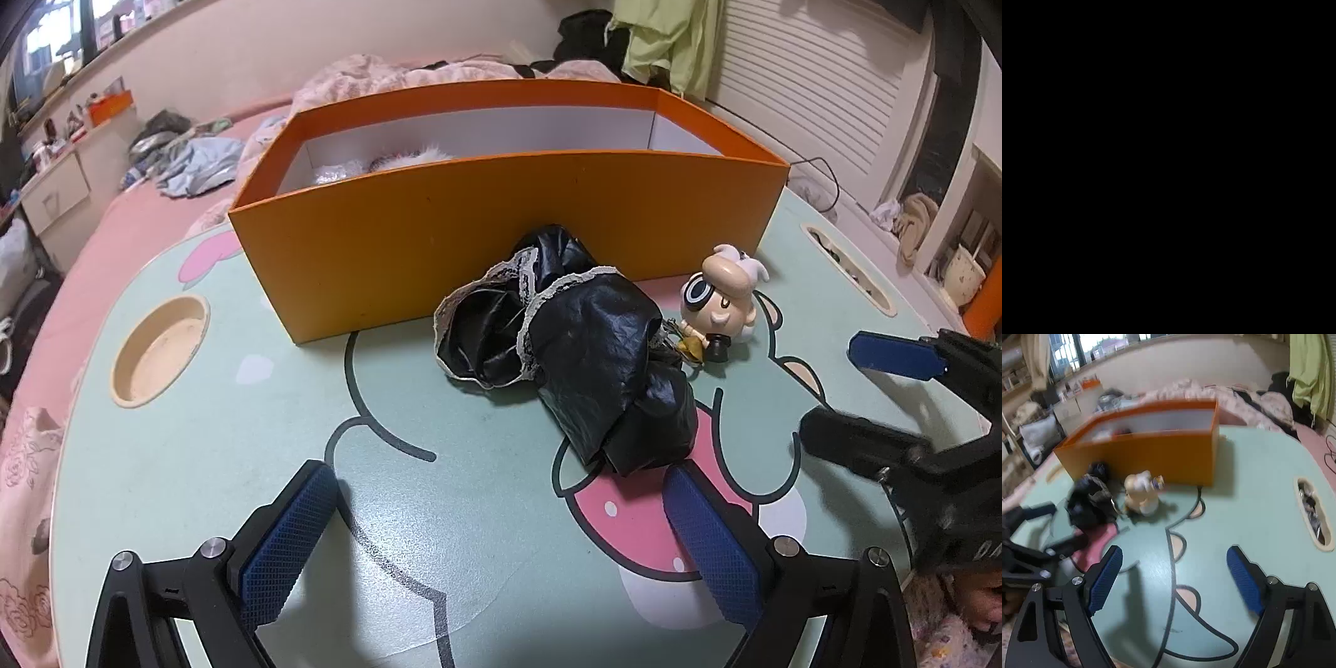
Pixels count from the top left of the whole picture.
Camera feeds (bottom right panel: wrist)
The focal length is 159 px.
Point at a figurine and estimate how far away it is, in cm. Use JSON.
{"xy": [1144, 493], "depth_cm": 13.4}
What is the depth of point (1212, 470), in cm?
14.9
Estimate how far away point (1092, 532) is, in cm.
15.3
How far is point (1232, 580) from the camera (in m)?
0.103
